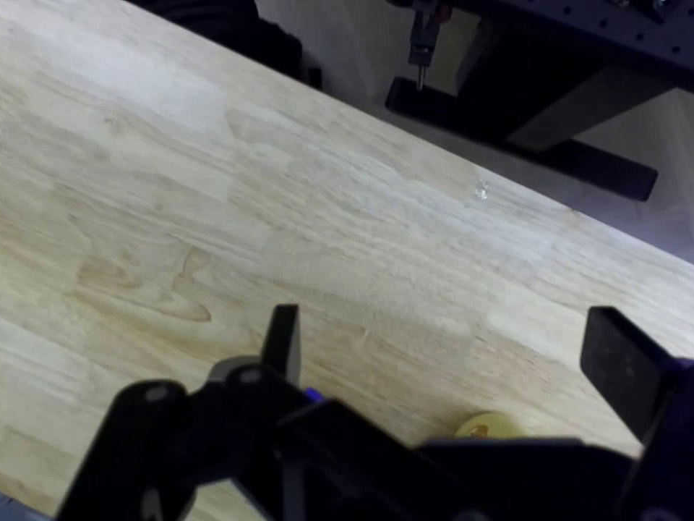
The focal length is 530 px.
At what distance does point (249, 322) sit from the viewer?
0.53 metres

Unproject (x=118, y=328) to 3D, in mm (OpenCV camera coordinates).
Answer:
(-235, 69, 543)

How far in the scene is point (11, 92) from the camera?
54.0 centimetres

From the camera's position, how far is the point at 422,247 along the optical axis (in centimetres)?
52.0

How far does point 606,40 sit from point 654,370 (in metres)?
0.39

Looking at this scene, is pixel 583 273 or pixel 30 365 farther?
pixel 30 365

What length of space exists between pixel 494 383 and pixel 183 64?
44.0 centimetres

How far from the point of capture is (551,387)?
521 mm

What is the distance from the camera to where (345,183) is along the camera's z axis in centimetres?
52.1

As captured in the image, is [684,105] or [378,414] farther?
[684,105]

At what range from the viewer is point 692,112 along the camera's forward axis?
1.16 m

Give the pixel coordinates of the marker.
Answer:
(314, 394)

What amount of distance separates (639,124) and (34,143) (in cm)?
116.6

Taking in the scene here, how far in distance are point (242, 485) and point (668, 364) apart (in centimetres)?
10.2

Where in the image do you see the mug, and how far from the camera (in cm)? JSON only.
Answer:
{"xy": [491, 425], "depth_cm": 49.6}

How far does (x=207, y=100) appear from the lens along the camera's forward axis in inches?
20.71

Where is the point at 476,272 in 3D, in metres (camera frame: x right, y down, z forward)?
(0.127, 0.012, 0.518)

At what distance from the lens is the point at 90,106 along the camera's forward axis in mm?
535

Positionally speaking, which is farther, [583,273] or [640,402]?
[583,273]
